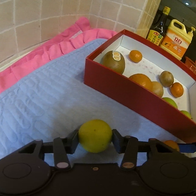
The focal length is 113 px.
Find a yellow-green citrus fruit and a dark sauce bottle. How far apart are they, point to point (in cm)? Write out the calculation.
Yellow-green citrus fruit: pixel (95, 136), depth ≈ 12.1 cm
Dark sauce bottle: pixel (157, 28), depth ≈ 40.8 cm
Offset in the image plane ≈ 52.7 cm
Depth offset = 40.8 − 12.1 = 28.7 cm
Total distance = √(offset in the image plane² + depth offset²) = √(52.7² + 28.7²) = 60.0 cm
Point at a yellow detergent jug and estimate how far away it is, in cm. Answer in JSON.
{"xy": [176, 40], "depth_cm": 39.3}
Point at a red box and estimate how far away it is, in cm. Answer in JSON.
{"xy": [132, 95], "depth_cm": 18.5}
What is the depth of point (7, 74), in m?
0.191
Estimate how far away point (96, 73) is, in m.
0.192
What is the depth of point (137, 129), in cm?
18.8
